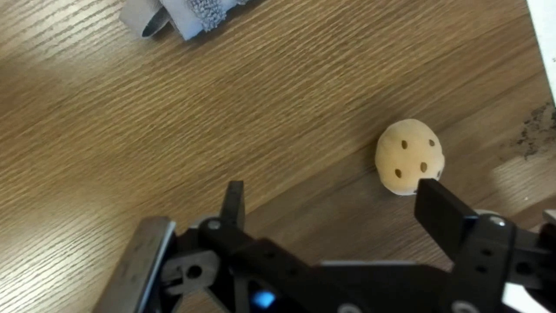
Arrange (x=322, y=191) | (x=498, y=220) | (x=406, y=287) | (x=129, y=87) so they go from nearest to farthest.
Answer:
(x=406, y=287) → (x=498, y=220) → (x=129, y=87) → (x=322, y=191)

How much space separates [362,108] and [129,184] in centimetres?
18.2

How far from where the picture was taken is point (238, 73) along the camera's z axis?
22.0cm

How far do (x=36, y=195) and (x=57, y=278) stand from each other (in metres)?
0.072

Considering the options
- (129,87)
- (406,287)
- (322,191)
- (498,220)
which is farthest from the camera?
(322,191)

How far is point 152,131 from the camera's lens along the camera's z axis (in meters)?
0.227

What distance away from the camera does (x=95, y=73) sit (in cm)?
21.1

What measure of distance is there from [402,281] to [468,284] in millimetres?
17

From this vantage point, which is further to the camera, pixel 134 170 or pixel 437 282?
pixel 134 170

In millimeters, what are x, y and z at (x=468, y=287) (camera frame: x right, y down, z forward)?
(45, 31, 75)

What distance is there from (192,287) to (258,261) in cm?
4.1

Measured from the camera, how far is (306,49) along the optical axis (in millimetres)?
219

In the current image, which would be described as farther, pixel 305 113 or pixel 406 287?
pixel 305 113

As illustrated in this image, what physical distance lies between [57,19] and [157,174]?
4.54 inches

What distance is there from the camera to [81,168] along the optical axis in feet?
0.753

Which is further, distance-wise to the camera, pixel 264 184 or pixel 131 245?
pixel 264 184

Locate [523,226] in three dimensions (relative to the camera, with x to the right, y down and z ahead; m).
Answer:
(0.214, 0.060, 0.278)

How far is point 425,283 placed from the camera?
0.288 feet

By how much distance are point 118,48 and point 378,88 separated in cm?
18.0

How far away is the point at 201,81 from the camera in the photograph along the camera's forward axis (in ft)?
0.720

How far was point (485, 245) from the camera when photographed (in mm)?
95

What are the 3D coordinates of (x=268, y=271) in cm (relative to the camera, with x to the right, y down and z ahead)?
(-0.2, 3.0, 8.3)

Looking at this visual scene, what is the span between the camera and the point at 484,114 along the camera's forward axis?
0.244 m
